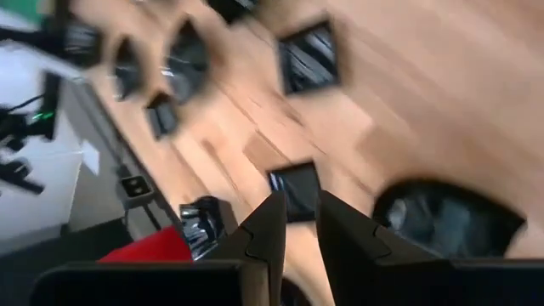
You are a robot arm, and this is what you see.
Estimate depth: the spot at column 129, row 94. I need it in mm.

456

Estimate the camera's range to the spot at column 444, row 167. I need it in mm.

211

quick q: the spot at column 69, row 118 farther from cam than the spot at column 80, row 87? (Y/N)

Y

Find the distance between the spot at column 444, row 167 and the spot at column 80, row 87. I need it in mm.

708

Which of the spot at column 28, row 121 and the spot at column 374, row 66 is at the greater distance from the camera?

spot at column 28, row 121

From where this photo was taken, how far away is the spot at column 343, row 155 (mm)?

258

